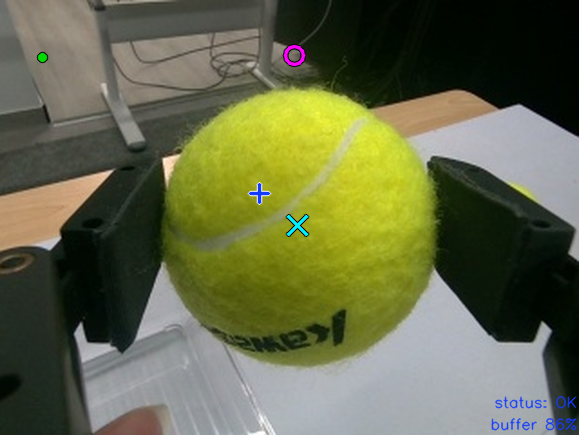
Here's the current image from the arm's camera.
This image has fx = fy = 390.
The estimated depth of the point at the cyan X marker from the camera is 80 millimetres.
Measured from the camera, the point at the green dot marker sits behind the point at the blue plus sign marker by 1881 millimetres.
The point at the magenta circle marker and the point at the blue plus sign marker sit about 2376 millimetres from each other.
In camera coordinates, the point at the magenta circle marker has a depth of 2268 millimetres.
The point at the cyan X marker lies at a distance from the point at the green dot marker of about 2428 millimetres.
